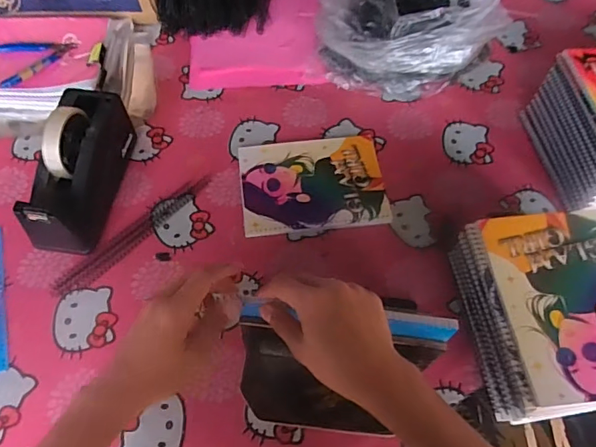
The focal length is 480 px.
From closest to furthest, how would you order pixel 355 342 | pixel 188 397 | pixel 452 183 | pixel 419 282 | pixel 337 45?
pixel 355 342 < pixel 188 397 < pixel 419 282 < pixel 452 183 < pixel 337 45

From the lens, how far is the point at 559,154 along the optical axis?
26.28 inches

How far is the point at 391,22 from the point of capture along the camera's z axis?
2.330 feet

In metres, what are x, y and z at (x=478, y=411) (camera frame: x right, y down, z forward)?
(0.201, 0.210, 0.535)

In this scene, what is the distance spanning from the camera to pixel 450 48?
728 millimetres

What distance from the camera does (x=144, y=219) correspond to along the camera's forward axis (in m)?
0.647

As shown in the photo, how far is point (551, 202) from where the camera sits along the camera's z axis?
2.209ft

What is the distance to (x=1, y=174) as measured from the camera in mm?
684

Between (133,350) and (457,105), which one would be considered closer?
(133,350)

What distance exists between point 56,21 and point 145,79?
19.6 cm

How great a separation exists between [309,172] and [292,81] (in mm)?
190

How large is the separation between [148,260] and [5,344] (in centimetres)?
18.6

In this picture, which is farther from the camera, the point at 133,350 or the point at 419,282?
the point at 419,282

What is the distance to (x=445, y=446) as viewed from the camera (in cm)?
34.2

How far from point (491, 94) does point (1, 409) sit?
2.643 feet

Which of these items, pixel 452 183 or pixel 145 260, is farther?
pixel 452 183

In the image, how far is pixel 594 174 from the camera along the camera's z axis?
60.1 cm

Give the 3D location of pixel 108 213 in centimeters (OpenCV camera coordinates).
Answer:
(-25.5, -1.4, 64.3)

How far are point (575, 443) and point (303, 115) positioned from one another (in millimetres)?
552

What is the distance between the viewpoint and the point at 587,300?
49.3 centimetres

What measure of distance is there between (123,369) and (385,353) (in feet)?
0.667

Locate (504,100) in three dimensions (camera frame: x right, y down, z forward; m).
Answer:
(0.336, -0.199, 0.776)

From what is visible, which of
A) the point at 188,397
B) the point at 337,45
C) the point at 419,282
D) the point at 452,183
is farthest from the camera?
the point at 337,45
